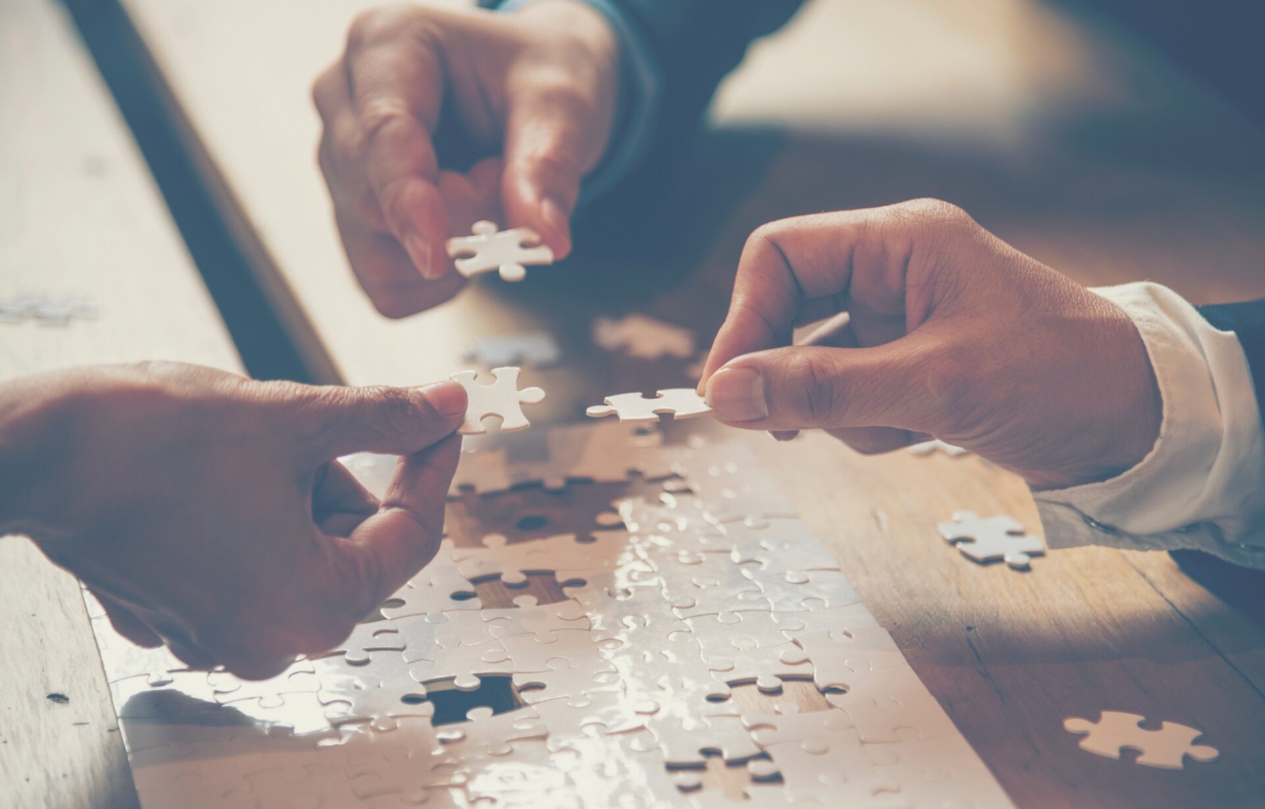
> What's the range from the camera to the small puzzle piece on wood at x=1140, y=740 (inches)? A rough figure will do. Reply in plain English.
The depth of the small puzzle piece on wood at x=1140, y=740 is 14 in.
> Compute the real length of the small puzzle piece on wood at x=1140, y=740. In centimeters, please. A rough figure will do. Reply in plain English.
At full length, the small puzzle piece on wood at x=1140, y=740 measures close to 3 cm.
